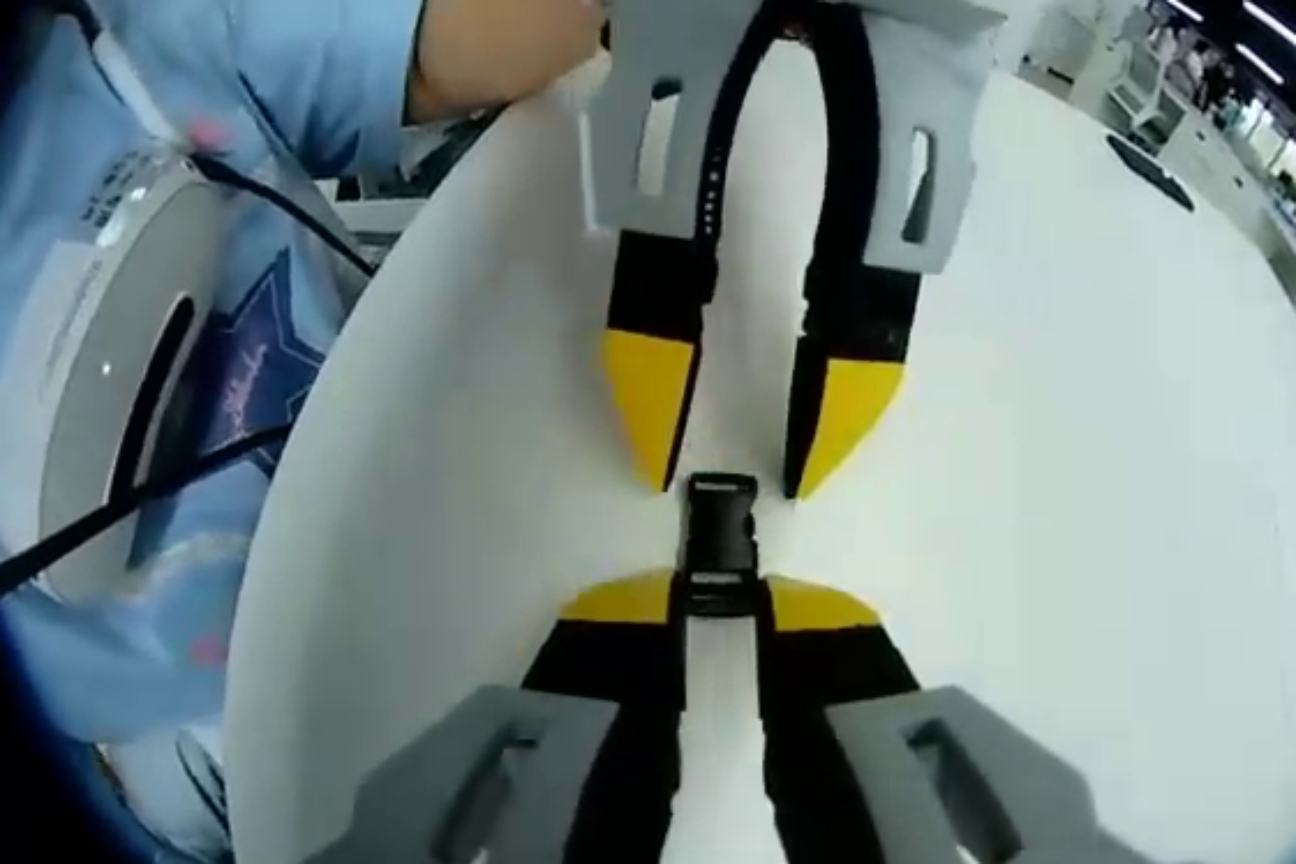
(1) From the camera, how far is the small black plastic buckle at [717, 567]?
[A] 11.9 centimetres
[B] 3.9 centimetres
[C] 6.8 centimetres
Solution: A
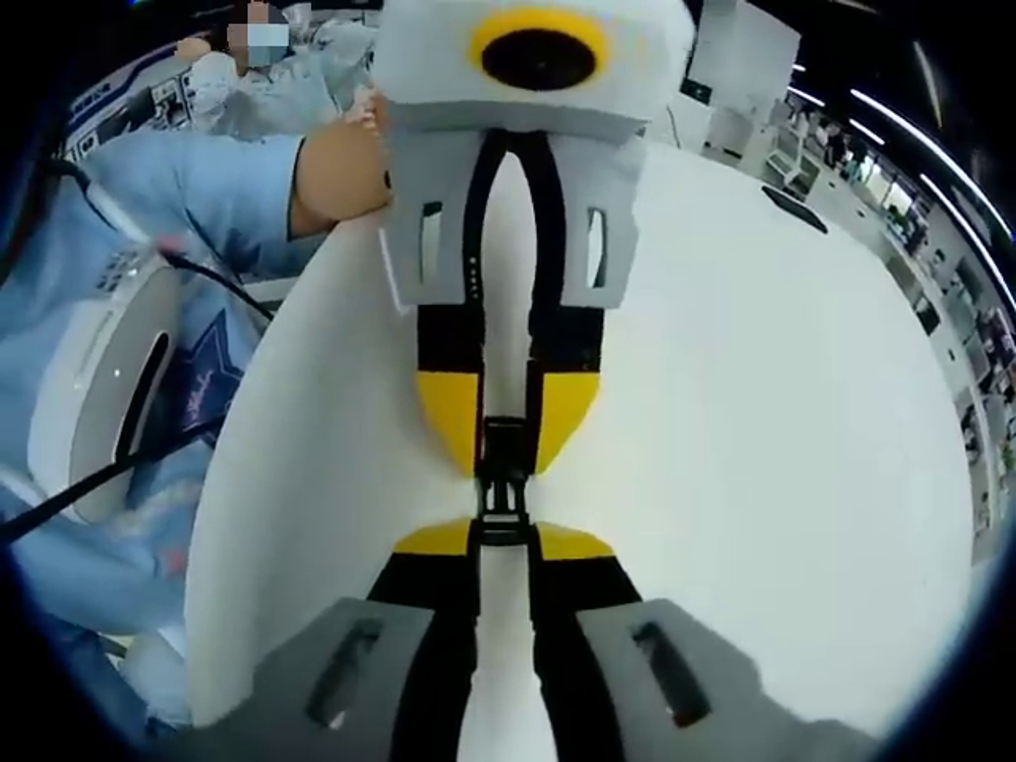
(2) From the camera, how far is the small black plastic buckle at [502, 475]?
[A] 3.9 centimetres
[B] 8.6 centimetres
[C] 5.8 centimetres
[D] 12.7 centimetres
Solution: D
